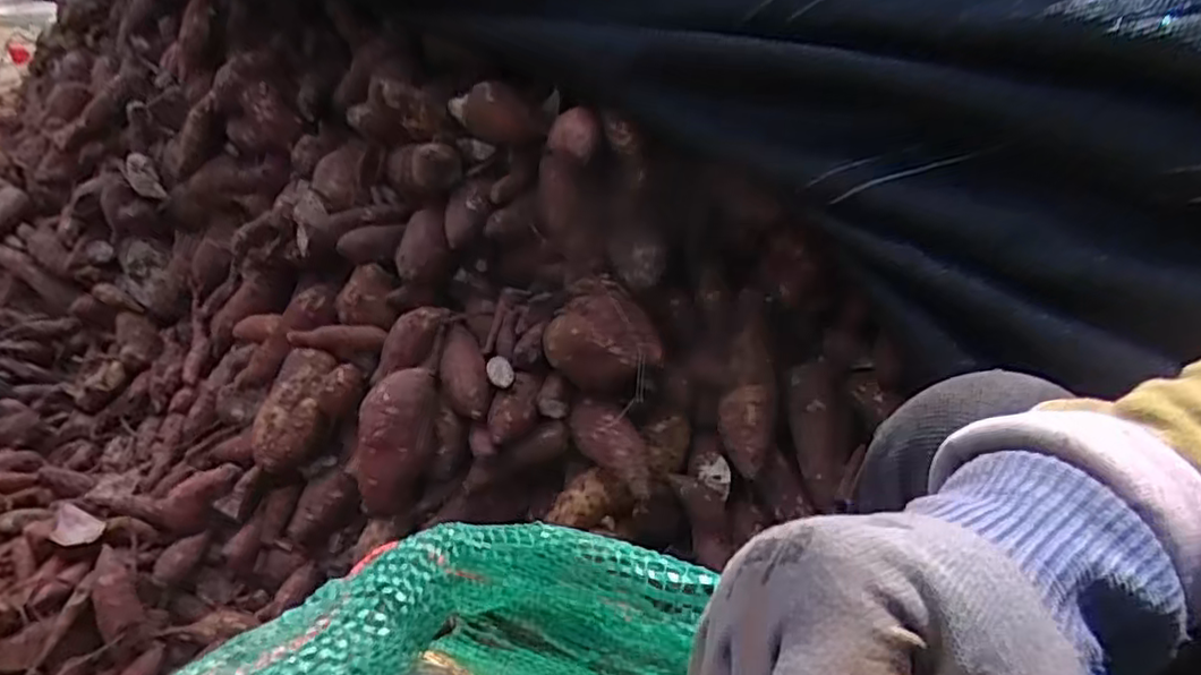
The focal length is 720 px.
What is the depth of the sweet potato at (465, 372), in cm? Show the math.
Edge pixels: (454, 324), (473, 419)
Physical size ≈ 9.8 cm
Size in pixels = √((473 − 454)² + (419 − 324)²) = 97 px
Depth = focal length × physical size ÷ size in pixels = 720 × 9.8 ÷ 97 = 72.7 cm
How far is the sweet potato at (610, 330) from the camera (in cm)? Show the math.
Edge pixels: (578, 283), (660, 364)
Physical size ≈ 11.3 cm
Size in pixels = √((660 − 578)² + (364 − 283)²) = 115 px
Depth = focal length × physical size ÷ size in pixels = 720 × 11.3 ÷ 115 = 70.7 cm
